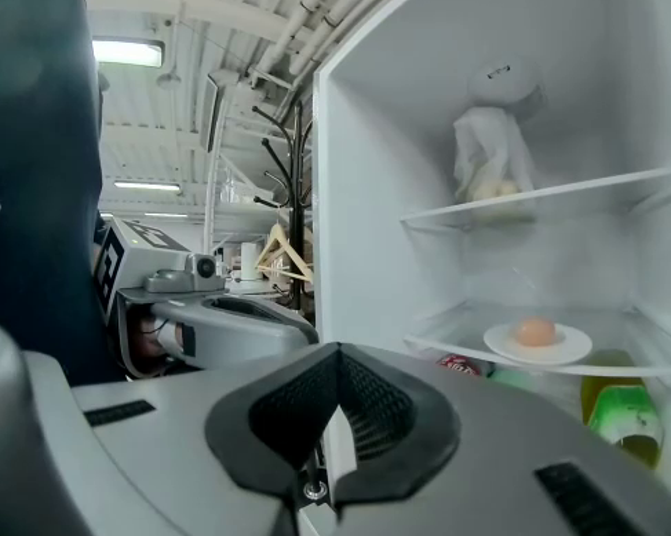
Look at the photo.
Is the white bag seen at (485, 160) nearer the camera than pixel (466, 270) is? yes
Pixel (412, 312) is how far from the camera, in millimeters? About 357 mm from the camera.
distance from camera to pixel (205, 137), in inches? 87.8 in, roughly.
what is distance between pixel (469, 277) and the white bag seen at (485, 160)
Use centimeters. Looks like 31.1 cm.
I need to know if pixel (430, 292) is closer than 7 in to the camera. no
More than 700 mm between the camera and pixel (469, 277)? no
